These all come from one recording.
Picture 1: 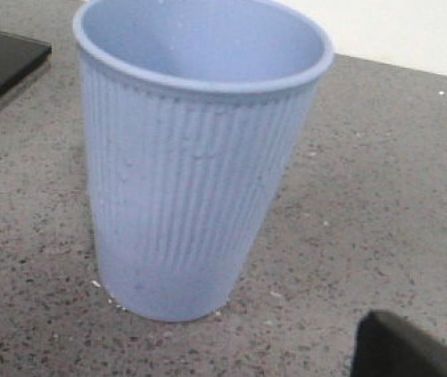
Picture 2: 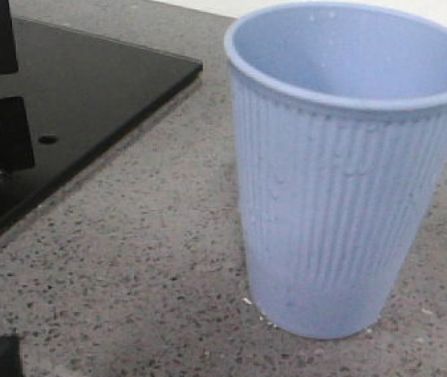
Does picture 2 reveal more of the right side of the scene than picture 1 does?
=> No.
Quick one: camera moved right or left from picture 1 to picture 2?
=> Left.
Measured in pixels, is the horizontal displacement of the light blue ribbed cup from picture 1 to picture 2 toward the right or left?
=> Right.
